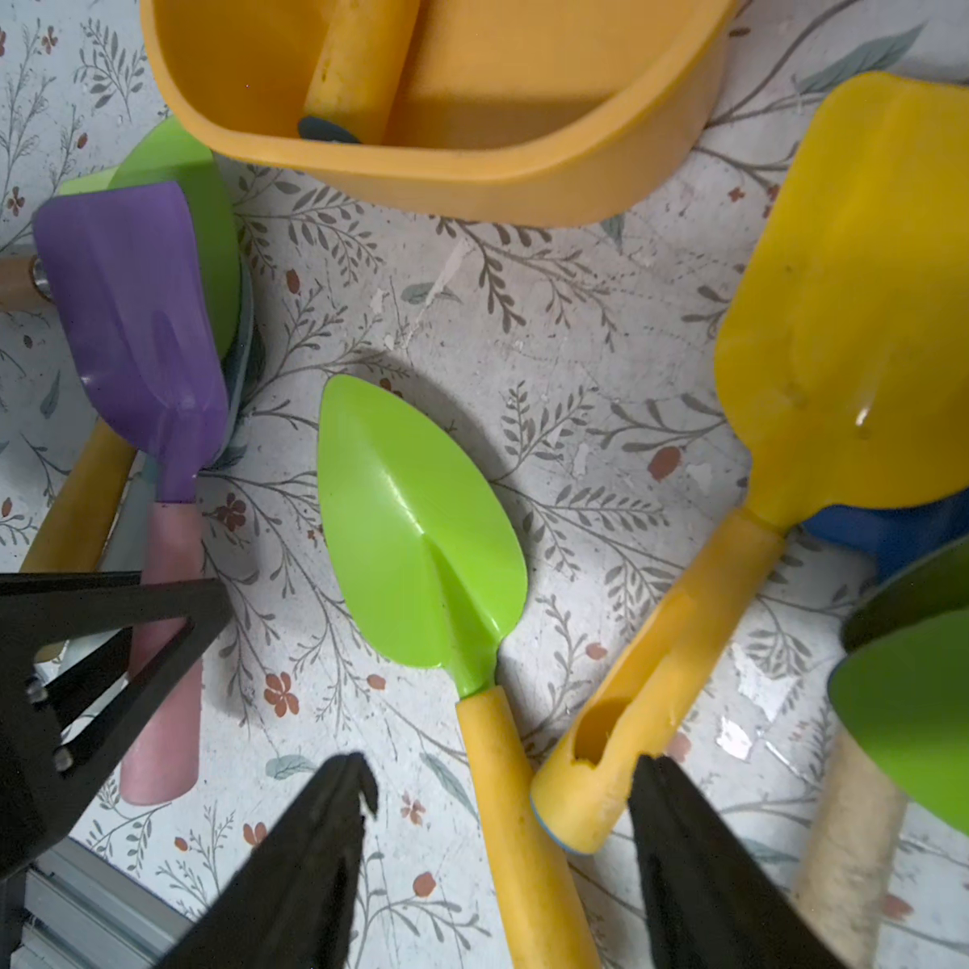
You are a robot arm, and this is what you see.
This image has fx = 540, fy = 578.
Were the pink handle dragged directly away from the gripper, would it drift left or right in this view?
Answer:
left
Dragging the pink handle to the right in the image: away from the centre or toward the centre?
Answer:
toward the centre
